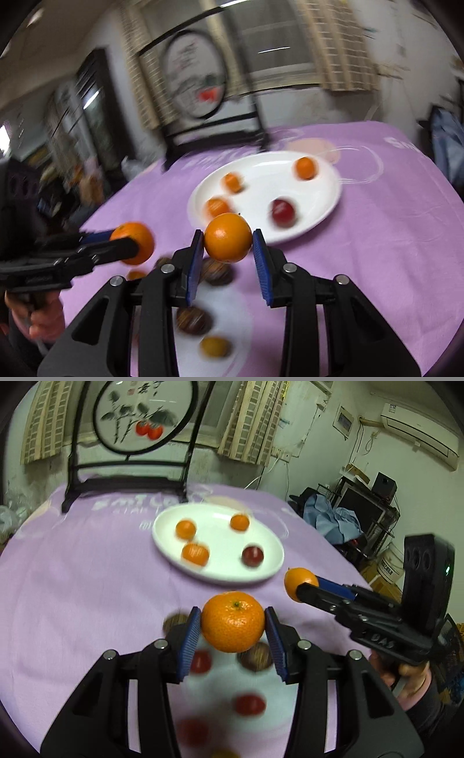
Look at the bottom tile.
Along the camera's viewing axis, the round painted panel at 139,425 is 28.3 cm out.
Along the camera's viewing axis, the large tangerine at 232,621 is 10.1 cm out.
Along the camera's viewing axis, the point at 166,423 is 29.4 cm out.
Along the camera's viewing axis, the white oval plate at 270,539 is 37.8 cm out.
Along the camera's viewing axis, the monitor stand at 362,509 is 110.8 cm out.
